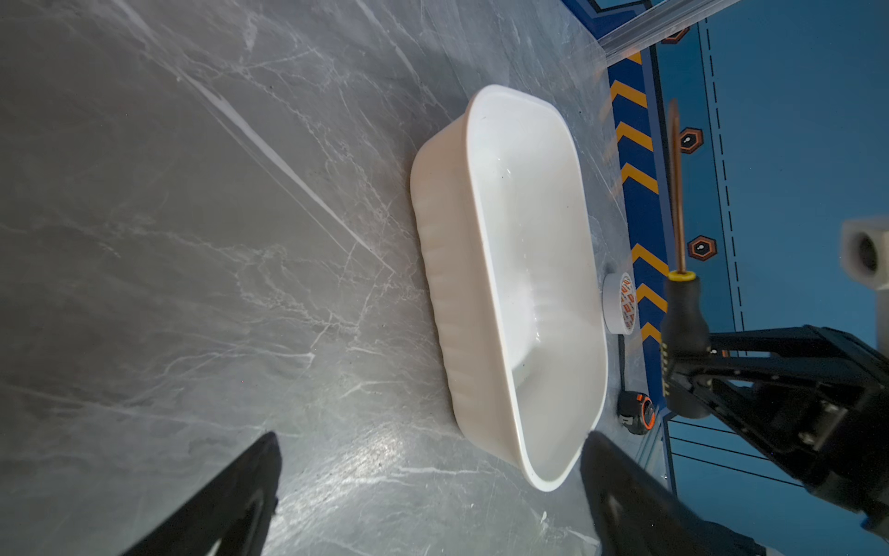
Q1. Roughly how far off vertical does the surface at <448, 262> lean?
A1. 7 deg

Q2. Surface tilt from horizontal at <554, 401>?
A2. 79 deg

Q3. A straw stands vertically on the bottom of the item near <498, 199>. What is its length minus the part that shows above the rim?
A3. 6.4 cm

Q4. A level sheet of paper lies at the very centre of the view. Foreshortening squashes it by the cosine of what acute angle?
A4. 46 deg

